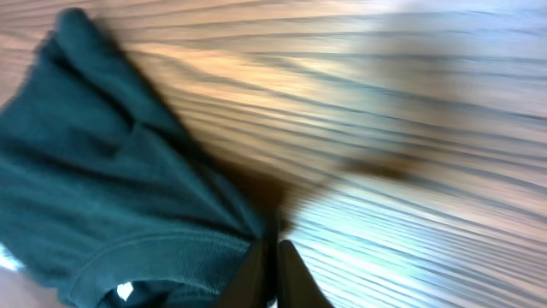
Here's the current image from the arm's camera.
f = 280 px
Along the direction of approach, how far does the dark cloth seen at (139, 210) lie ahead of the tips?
4.3cm

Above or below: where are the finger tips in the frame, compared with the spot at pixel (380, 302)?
Above

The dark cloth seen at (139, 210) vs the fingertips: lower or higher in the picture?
Higher

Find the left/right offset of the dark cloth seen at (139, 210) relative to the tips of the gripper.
Left 6.7cm

